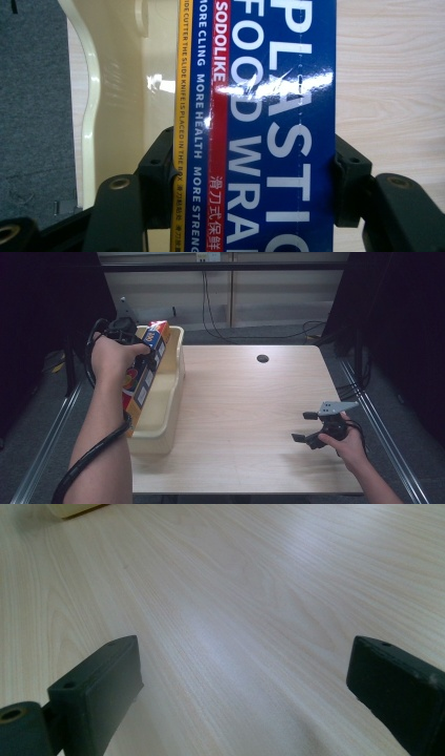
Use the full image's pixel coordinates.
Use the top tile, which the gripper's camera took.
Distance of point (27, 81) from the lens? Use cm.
The camera is 98.2cm from point (27, 81).
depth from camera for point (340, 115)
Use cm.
Estimated at 37.8cm.
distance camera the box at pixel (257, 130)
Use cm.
Estimated at 7.6cm.
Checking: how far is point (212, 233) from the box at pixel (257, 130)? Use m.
Estimated: 0.037m.
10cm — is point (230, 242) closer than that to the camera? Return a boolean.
true
